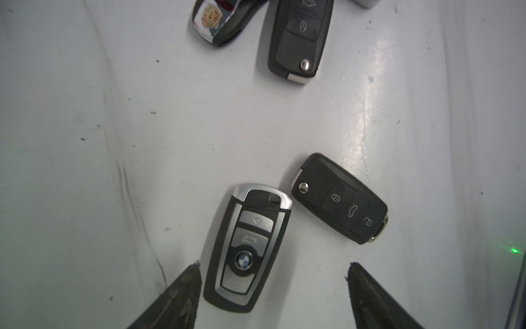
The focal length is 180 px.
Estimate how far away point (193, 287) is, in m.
0.088
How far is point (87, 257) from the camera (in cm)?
11.8
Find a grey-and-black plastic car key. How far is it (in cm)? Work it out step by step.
Location: (302, 19)
Opposite edges: (272, 32), (325, 43)
Apparent span = √((325 − 272)² + (43 − 32)²) = 54 px
Real span ≈ 3.2 cm
Depth = focal length × real span ÷ apparent span = 180 × 3.2 ÷ 54 = 10.7 cm
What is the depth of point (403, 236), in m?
0.138
